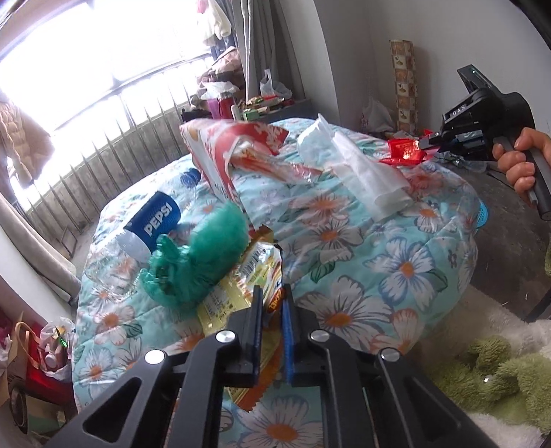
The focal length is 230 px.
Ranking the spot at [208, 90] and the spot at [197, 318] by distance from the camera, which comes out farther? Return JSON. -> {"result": "spot at [208, 90]"}
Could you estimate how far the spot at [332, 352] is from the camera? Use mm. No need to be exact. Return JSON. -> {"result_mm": 61}
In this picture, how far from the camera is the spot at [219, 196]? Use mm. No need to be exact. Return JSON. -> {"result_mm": 313}
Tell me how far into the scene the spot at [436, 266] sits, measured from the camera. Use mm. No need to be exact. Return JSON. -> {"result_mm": 167}
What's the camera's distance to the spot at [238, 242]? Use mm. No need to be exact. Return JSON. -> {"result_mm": 196}
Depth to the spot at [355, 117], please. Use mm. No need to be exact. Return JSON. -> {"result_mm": 1405}
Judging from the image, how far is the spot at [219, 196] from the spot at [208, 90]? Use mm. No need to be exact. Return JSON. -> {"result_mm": 1451}
